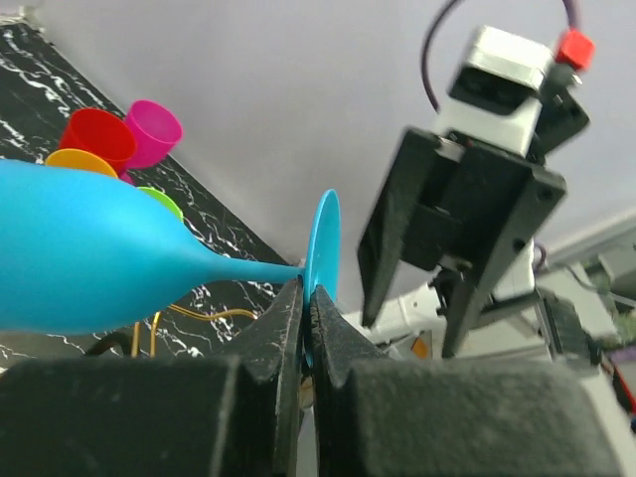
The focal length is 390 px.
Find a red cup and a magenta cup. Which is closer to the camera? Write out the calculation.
Red cup: at (95, 131), depth ≈ 52.5 cm
Magenta cup: at (155, 128), depth ≈ 61.1 cm
Compare the depths: 52.5 < 61.1
Closer: red cup
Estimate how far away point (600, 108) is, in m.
0.635
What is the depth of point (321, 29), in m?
0.651
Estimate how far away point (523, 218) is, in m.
0.230
